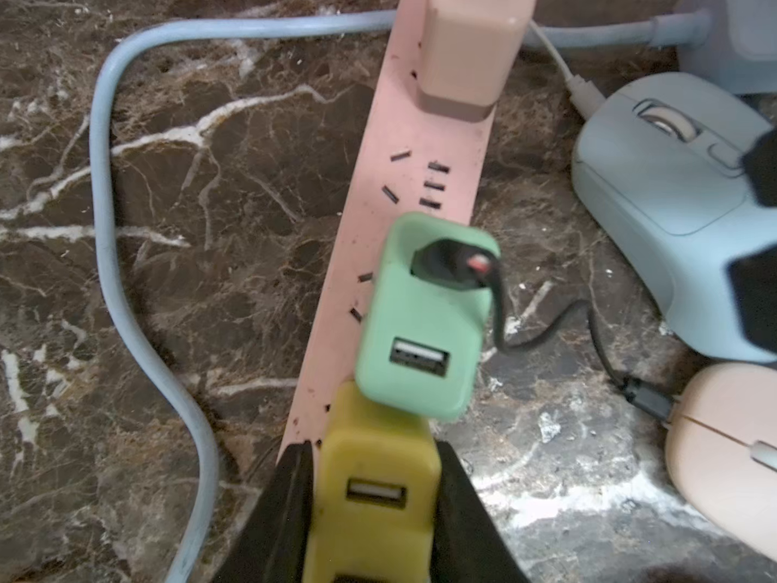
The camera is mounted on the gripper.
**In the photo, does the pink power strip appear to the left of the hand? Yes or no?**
no

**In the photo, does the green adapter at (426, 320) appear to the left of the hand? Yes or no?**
no

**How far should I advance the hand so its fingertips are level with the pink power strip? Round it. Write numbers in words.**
three inches

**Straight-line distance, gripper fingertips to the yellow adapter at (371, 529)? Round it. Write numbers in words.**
one inch

